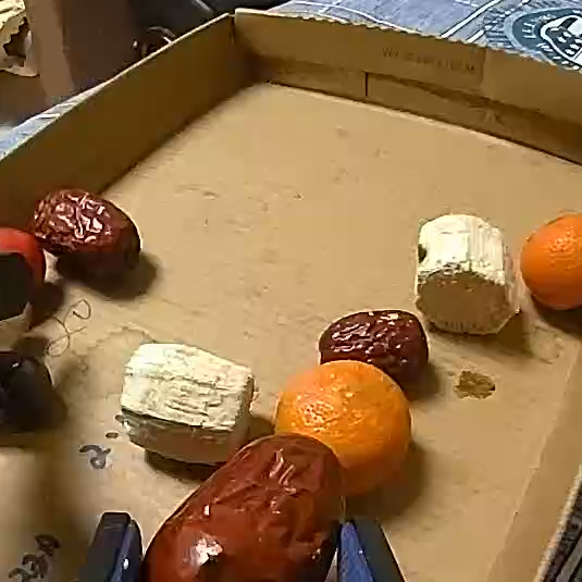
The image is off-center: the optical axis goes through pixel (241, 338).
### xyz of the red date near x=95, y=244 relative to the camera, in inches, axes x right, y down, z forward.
(-1.8, -1.5, 8.4)

